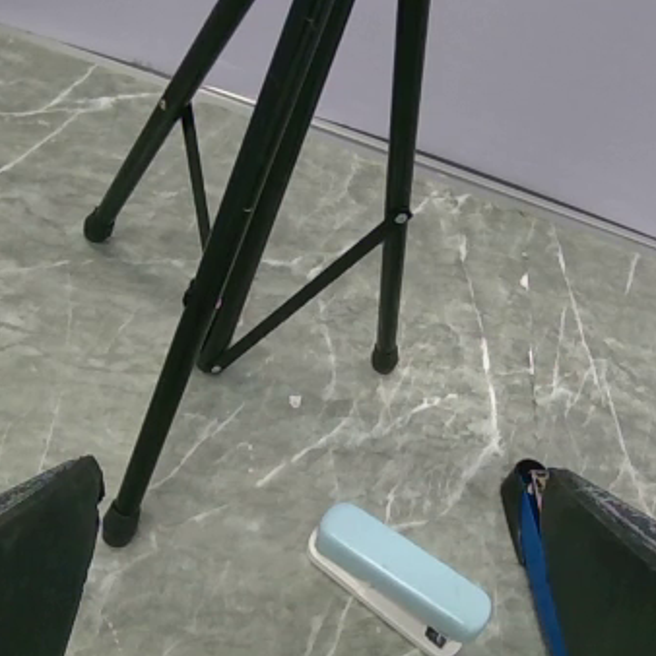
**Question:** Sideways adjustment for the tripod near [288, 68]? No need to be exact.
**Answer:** 2 centimeters left

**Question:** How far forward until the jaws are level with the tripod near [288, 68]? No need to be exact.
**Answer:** 17 centimeters

